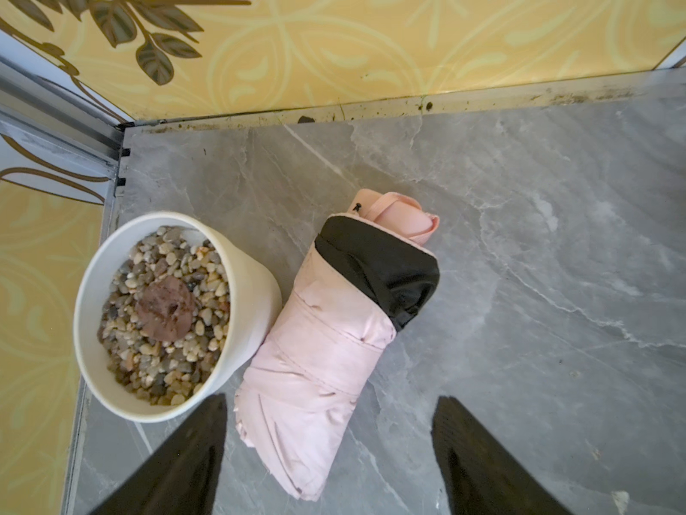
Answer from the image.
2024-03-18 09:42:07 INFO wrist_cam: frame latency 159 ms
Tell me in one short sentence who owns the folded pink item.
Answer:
I can't tell from the photo who owns it.
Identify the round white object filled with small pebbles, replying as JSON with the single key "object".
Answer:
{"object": "pot"}
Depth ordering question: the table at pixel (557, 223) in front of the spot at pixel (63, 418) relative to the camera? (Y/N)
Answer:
Y.
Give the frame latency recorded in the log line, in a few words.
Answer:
159 ms
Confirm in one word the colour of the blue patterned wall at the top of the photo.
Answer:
Yellow
